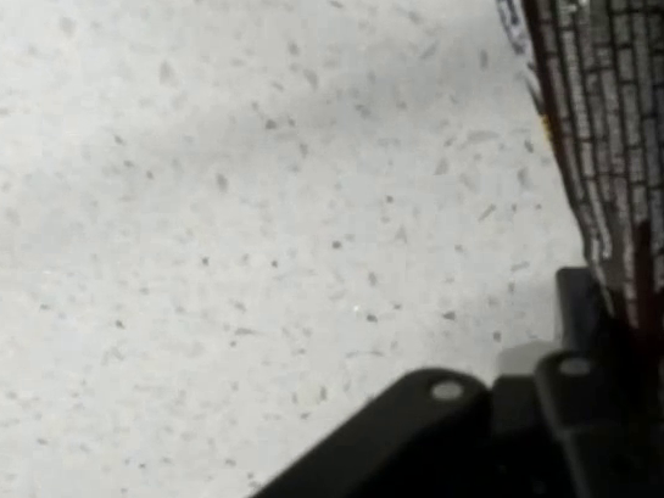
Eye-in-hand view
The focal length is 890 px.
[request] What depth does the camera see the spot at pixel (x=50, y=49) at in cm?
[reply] Relative to the camera, the spot at pixel (x=50, y=49) sits at a depth of 18.4 centimeters.
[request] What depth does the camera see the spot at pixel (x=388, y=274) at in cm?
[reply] Relative to the camera, the spot at pixel (x=388, y=274) sits at a depth of 19.4 centimeters.
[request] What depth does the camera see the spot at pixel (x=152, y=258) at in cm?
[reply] Relative to the camera, the spot at pixel (x=152, y=258) sits at a depth of 20.3 centimeters.
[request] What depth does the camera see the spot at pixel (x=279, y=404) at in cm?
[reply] Relative to the camera, the spot at pixel (x=279, y=404) sits at a depth of 21.6 centimeters.
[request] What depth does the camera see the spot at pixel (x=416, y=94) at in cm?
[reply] Relative to the camera, the spot at pixel (x=416, y=94) sits at a depth of 17.4 centimeters.
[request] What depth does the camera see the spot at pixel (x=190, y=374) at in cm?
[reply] Relative to the camera, the spot at pixel (x=190, y=374) sits at a depth of 21.6 centimeters.
